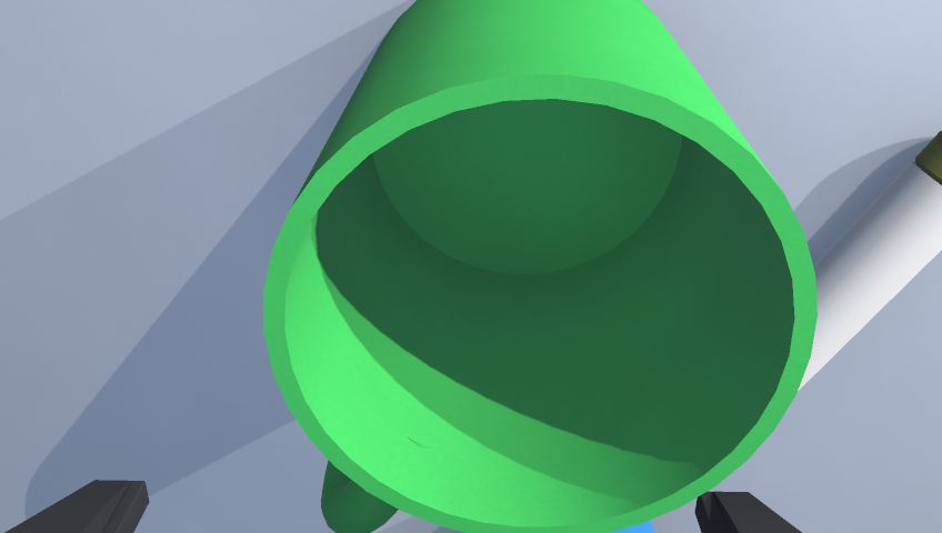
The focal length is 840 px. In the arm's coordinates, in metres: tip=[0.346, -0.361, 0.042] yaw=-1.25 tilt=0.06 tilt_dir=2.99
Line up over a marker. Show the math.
Marker: pixel (878, 255)
Going straight down, the gripper lands at: (424, 473)
Offset right in the image ≈ 0.097 m
Offset up in the image ≈ 0.016 m
Image right, in the arm's axes = (cos(yaw), sin(yaw)) = (cos(-1.25), sin(-1.25)) = (0.315, -0.949)
Image up, in the arm's axes = (-sin(yaw), cos(yaw)) = (0.949, 0.315)
Move = offset right · image right + offset up · image up = 0.097 · (0.315, -0.949) + 0.016 · (0.949, 0.315) = (0.046, -0.087) m
Target = tip + move = (0.346, -0.361) + (0.046, -0.087) = (0.392, -0.448) m
Length of the move = √(0.046² + (-0.087)²) = 0.098 m
Lined up before moving (within 0.02 m)? 0.098 ≥ 0.02, so no
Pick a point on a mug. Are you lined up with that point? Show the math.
Mug: pixel (535, 278)
Going straight down, the gripper lands at: (424, 473)
Offset right in the image ≈ 0.022 m
Offset up in the image ≈ 0.002 m
Image right, in the arm's axes = (cos(yaw), sin(yaw)) = (cos(-1.25), sin(-1.25)) = (0.315, -0.949)
Image up, in the arm's axes = (-sin(yaw), cos(yaw)) = (0.949, 0.315)
Move = offset right · image right + offset up · image up = 0.022 · (0.315, -0.949) + 0.002 · (0.949, 0.315) = (0.009, -0.020) m
Target = tip + move = (0.346, -0.361) + (0.009, -0.020) = (0.355, -0.381) m
Length of the move = √(0.009² + (-0.020)²) = 0.022 m
Lined up (within 0.02 m)? 0.022 ≥ 0.02, so no
